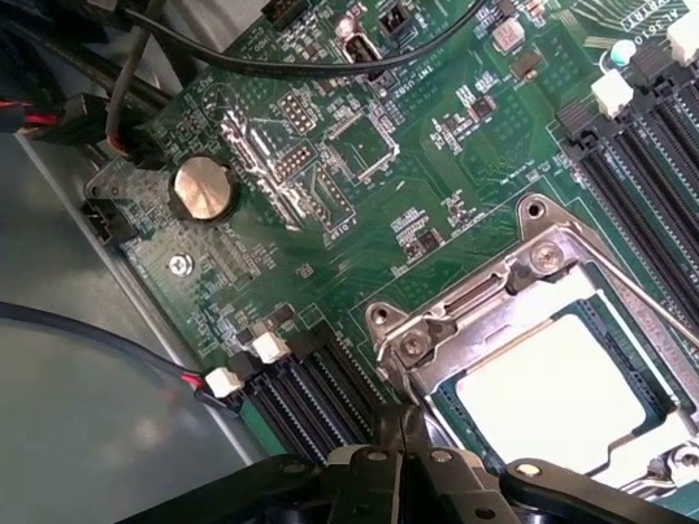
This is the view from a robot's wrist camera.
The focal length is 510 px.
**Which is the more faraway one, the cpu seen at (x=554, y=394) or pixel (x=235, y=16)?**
I'd go with pixel (x=235, y=16).

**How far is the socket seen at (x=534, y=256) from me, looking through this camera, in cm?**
I'd say 14.2 cm.

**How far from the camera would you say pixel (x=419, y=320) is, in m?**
Looks like 0.154 m.

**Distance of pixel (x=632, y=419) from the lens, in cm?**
The depth is 14.0 cm.

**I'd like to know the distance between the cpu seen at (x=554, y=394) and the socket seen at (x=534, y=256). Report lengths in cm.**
About 4.0 cm, straight-line.

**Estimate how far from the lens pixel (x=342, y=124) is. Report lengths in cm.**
Depth: 15.7 cm.

